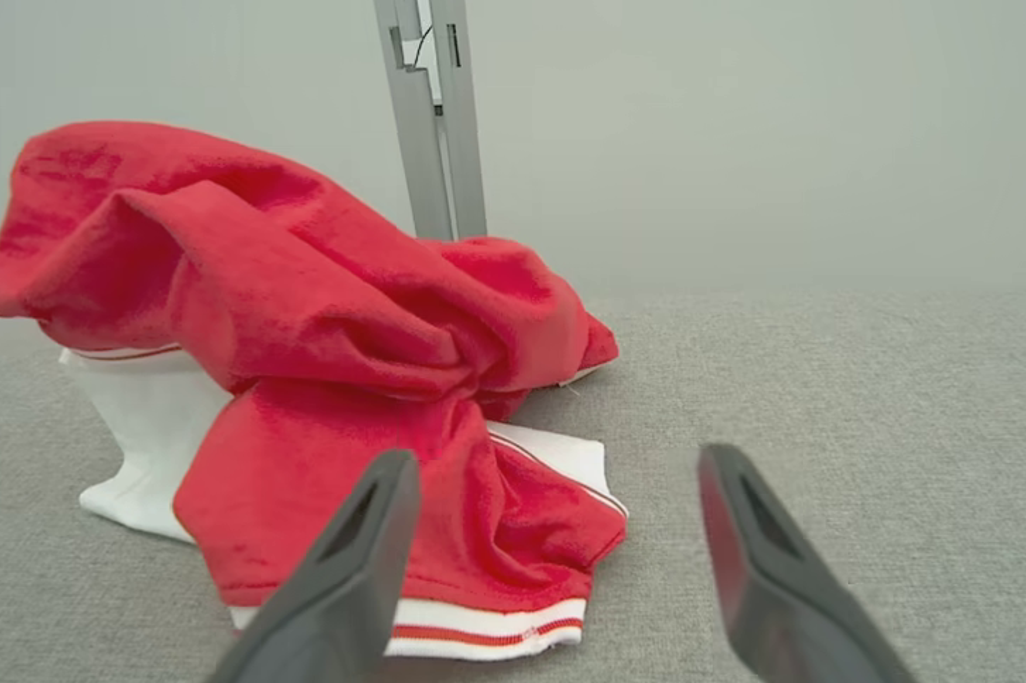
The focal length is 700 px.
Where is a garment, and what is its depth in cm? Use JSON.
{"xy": [335, 357], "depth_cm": 20.3}
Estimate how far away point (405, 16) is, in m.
0.620
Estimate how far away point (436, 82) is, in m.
0.651
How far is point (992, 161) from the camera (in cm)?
64.3
